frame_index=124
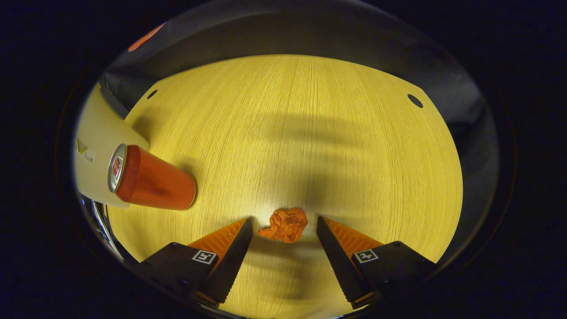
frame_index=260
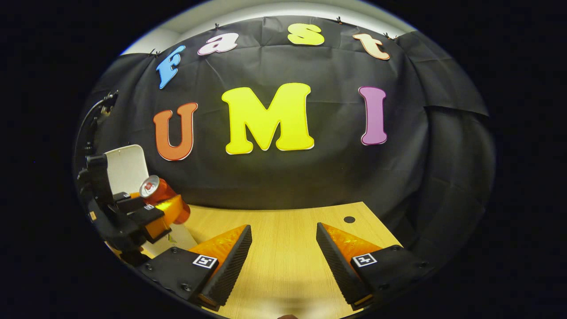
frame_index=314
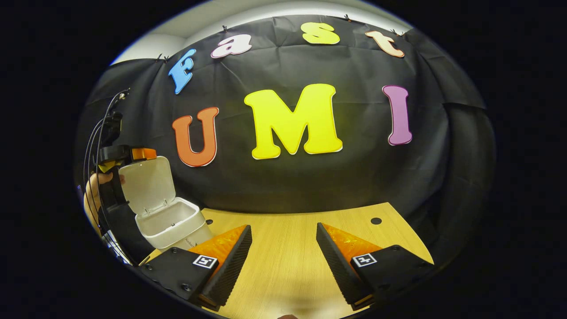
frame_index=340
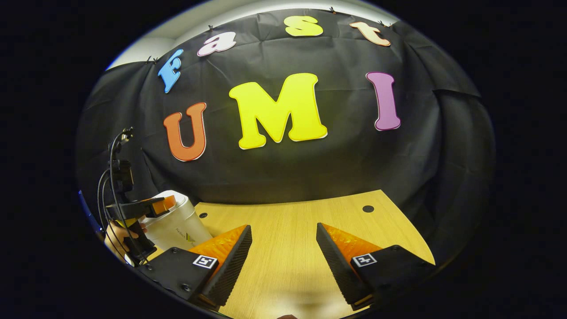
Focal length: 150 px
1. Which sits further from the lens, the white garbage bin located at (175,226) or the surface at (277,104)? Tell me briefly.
The surface at (277,104), I'd say.
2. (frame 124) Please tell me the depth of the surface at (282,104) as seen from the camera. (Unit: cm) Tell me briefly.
21.0 cm, roughly.
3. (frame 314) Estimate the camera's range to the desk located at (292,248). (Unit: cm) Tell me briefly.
Looks like 46.5 cm.
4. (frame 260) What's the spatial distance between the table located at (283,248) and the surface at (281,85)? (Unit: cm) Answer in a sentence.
They're about 73.9 cm apart.
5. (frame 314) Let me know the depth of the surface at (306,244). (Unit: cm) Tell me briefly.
48.0 cm.
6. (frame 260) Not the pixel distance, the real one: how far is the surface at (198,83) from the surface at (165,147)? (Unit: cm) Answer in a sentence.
I get 42.9 cm.
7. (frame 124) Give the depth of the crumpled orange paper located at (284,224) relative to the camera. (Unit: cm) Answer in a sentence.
The camera is 13.2 cm from the crumpled orange paper located at (284,224).
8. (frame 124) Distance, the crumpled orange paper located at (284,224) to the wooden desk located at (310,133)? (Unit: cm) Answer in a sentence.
That's roughly 13.5 cm.
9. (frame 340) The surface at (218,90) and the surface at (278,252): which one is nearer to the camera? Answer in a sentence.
That would be the surface at (278,252).
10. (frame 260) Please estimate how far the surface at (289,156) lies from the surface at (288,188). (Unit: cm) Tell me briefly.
About 17.9 cm.
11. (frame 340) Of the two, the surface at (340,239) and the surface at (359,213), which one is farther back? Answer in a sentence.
I'd go with the surface at (359,213).
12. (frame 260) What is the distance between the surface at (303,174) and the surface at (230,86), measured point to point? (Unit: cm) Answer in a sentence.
I get 56.0 cm.
